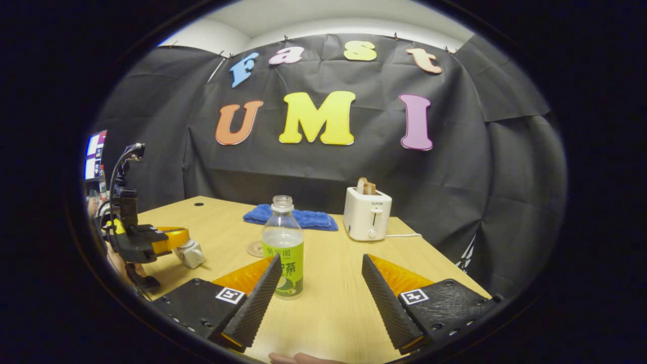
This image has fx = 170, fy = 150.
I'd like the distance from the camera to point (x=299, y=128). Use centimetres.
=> 73.3
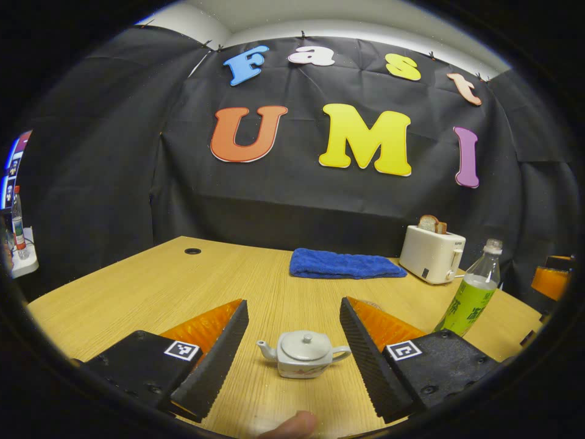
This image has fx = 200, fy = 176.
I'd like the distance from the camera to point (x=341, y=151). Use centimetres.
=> 64.0
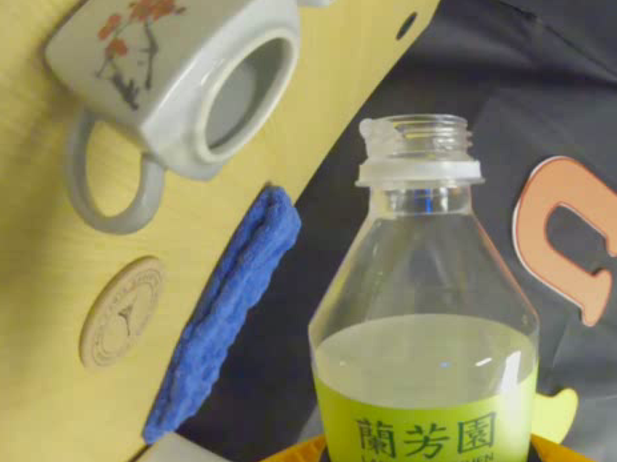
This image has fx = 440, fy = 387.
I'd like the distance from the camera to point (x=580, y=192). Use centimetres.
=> 77.8
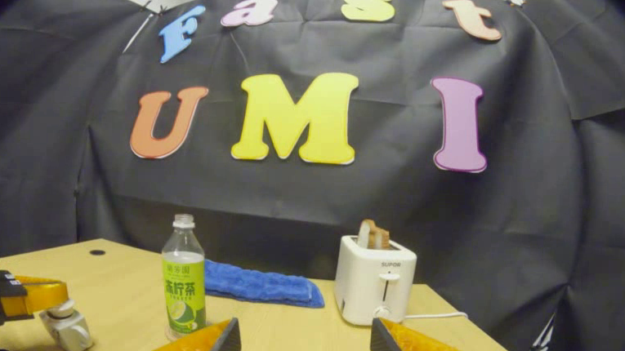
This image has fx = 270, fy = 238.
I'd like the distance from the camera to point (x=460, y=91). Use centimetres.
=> 62.9
